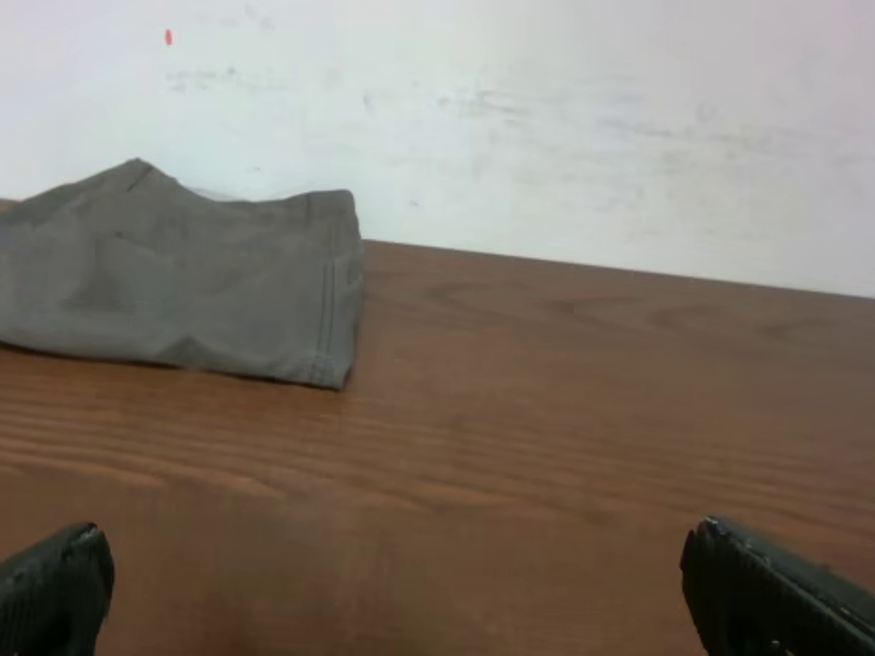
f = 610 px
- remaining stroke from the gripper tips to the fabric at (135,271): 13 inches.
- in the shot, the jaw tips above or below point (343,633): Above.
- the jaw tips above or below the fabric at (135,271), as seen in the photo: Below.
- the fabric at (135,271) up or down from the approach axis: Down.
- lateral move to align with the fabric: Left 7 inches.
